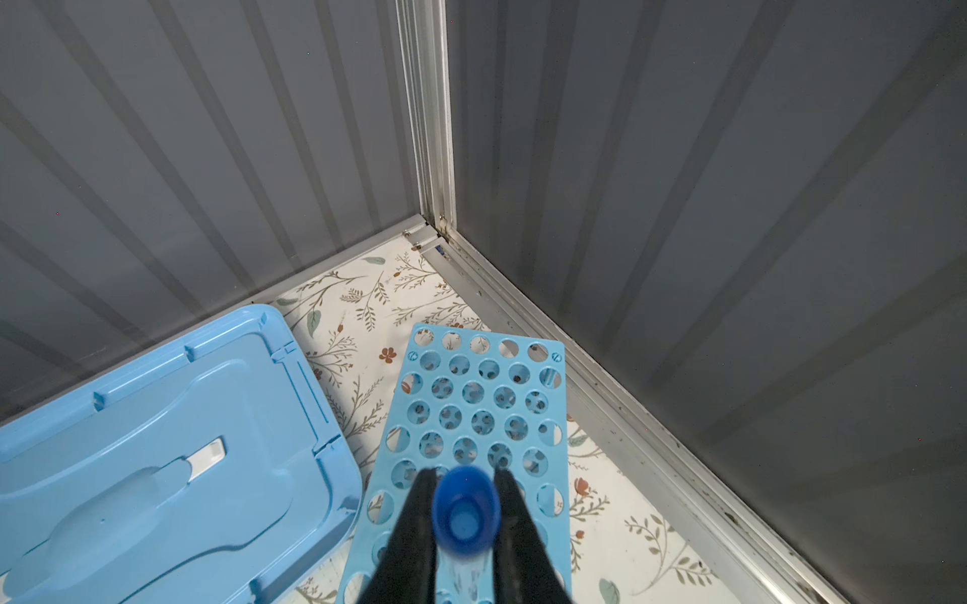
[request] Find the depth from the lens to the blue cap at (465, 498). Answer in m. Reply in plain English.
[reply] The distance from the camera to the blue cap at (465, 498) is 0.078m.
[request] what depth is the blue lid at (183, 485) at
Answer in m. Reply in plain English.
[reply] Measured from the camera, the blue lid at (183, 485) is 0.266m away.
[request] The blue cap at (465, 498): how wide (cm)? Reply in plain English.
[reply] To fit around the blue cap at (465, 498), the fingers should spread 1.5cm.
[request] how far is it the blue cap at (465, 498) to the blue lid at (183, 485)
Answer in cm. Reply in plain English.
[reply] distance from the blue cap at (465, 498) to the blue lid at (183, 485) is roughly 30.7cm
